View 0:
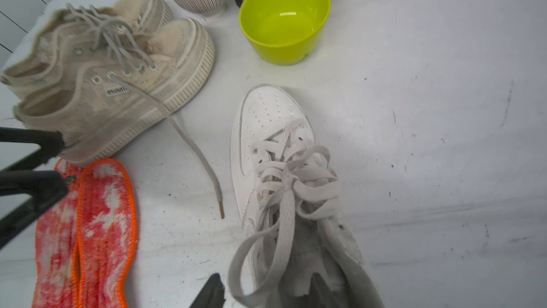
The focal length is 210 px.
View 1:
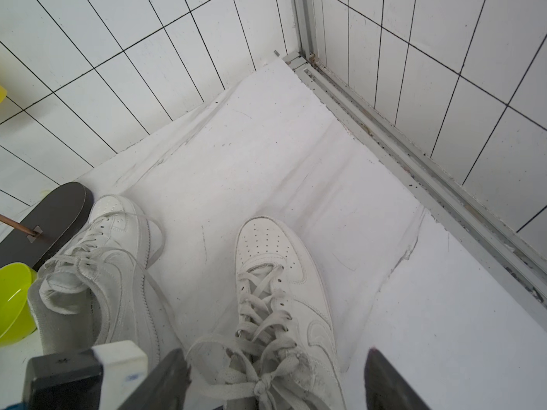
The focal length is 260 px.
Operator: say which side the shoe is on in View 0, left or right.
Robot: left
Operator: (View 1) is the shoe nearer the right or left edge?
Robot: left
